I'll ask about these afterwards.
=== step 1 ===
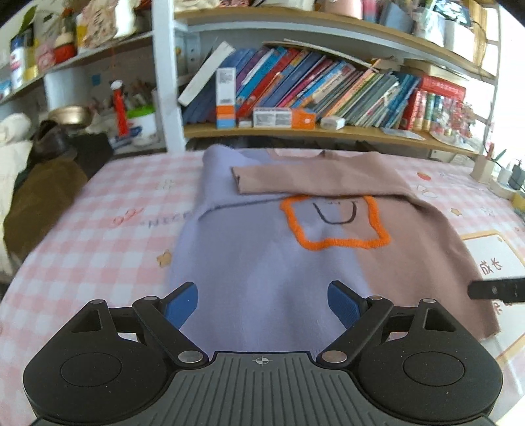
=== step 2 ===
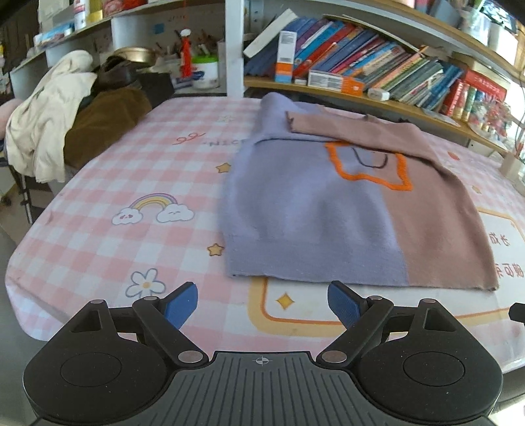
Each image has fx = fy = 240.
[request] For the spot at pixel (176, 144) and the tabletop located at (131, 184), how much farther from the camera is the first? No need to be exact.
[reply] It's 78 millimetres farther away.
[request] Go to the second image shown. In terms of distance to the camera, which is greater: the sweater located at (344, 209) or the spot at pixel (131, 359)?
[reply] The sweater located at (344, 209) is the more distant one.
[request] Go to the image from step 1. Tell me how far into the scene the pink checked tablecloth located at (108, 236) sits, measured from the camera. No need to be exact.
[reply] It's 299 millimetres away.
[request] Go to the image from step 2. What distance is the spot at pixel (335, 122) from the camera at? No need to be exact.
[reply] 423 millimetres or so.
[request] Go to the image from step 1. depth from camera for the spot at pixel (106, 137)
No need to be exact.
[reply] Its depth is about 516 millimetres.
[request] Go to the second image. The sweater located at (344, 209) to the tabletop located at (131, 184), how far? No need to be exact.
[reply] Just about 283 millimetres.
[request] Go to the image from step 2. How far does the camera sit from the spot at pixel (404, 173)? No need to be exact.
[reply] 338 millimetres.
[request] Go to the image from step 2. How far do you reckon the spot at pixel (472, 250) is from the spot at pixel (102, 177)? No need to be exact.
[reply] Best guess: 547 millimetres.
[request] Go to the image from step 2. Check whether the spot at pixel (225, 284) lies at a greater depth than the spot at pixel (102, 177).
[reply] No
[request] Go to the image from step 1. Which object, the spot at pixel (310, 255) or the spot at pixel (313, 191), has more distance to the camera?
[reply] That's the spot at pixel (313, 191).
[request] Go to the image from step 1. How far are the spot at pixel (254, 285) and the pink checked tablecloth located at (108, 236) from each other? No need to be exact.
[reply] ~228 millimetres
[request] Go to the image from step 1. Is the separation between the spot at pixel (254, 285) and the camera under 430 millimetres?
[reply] Yes
